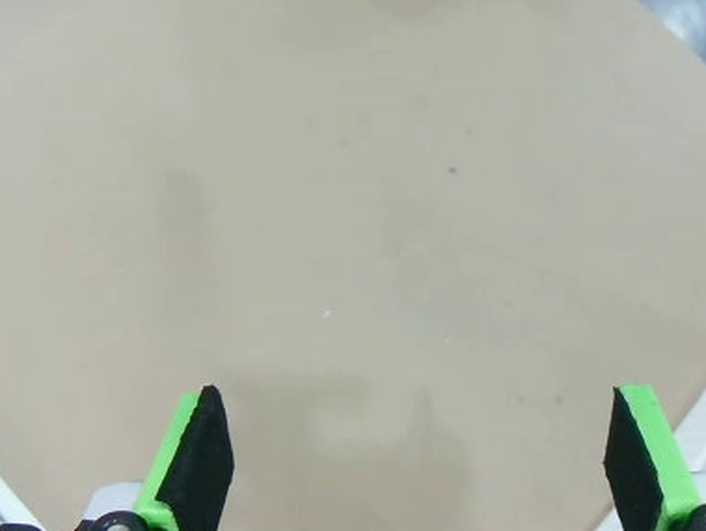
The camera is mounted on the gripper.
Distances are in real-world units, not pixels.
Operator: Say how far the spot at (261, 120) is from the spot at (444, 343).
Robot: 0.192 meters
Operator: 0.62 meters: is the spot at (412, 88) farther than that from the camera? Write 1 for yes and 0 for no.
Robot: 0
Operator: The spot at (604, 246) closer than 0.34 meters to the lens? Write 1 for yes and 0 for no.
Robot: 0
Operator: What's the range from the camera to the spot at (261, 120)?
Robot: 0.449 meters
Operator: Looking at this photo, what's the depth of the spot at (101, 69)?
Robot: 0.446 meters
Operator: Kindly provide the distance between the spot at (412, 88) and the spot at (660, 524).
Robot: 0.407 meters
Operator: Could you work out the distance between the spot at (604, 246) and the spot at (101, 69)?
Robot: 0.378 meters
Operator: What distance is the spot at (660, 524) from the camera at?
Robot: 0.092 meters
